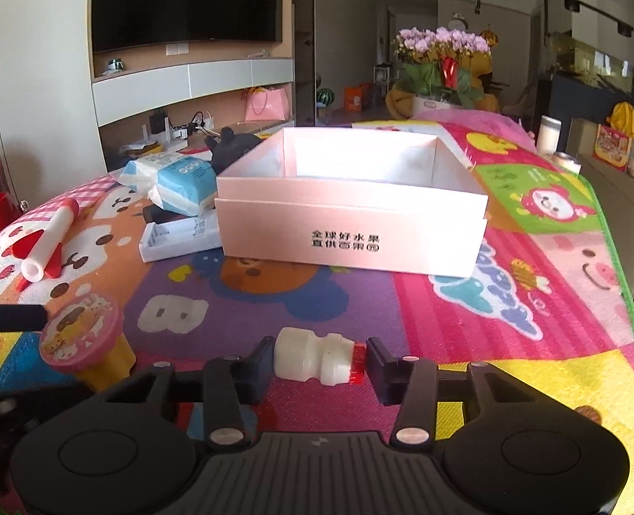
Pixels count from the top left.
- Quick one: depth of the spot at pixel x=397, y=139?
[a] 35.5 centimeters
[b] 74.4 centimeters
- [a] 35.5 centimeters
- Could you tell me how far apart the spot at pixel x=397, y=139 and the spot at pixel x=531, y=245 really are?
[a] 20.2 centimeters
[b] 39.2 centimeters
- [a] 20.2 centimeters
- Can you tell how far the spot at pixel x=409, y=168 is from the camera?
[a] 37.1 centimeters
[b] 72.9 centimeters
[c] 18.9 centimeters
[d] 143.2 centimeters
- [a] 37.1 centimeters
